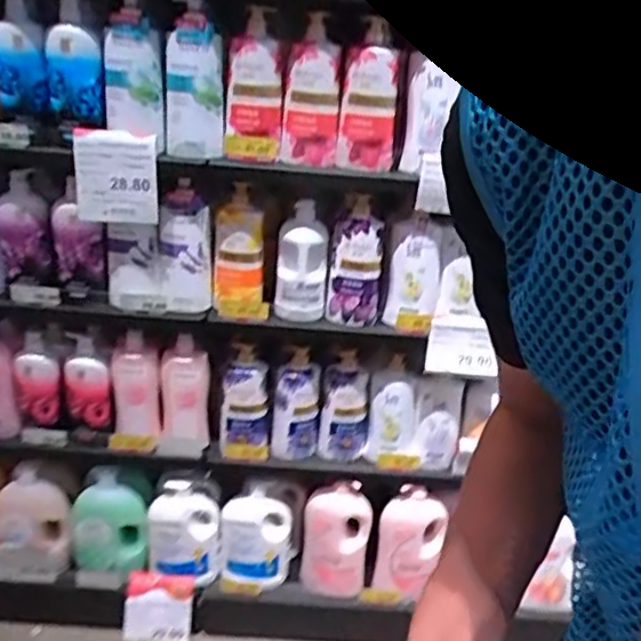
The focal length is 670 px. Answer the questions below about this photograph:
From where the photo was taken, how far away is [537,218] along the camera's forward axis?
0.328m

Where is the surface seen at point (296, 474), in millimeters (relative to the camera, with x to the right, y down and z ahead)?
(-56, 363, 1575)

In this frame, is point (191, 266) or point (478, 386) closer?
point (191, 266)

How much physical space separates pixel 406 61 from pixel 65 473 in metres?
1.151

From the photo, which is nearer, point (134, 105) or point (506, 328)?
point (506, 328)

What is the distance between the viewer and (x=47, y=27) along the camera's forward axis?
43.91 inches

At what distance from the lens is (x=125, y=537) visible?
5.094 feet

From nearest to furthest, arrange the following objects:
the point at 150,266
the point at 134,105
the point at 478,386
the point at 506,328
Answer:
the point at 506,328
the point at 134,105
the point at 150,266
the point at 478,386

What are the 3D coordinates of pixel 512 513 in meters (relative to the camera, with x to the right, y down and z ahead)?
(0.134, 0.134, 0.466)

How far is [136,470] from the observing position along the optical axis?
5.013 feet

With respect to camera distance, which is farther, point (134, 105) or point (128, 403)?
point (128, 403)

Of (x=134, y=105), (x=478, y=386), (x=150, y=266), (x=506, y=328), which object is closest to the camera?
(x=506, y=328)

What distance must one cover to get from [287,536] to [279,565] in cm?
7.5

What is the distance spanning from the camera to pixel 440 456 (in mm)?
1448

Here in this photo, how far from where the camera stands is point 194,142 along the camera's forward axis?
3.895 feet

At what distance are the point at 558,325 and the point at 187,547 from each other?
4.584 ft

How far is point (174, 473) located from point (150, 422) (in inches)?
5.39

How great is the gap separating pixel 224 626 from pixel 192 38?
4.215 ft

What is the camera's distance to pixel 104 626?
160.2 cm

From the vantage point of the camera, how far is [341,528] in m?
1.525

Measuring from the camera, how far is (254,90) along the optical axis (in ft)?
3.781

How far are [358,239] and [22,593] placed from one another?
3.756 feet

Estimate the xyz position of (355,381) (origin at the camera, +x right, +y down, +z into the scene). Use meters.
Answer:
(0.074, 0.127, 1.402)
